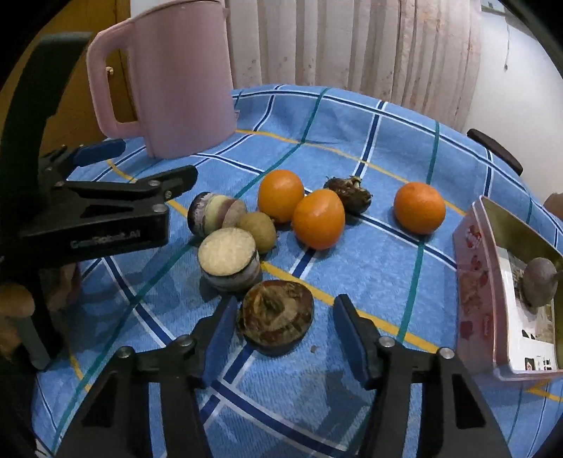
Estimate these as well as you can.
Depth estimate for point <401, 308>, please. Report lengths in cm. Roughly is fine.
12 cm.
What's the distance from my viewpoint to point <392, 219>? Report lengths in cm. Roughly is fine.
17 cm.
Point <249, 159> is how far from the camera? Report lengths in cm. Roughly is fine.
22 cm.
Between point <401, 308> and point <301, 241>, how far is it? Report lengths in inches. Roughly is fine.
3 in.
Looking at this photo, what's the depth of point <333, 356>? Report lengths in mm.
104 mm.
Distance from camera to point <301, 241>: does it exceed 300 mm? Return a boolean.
False
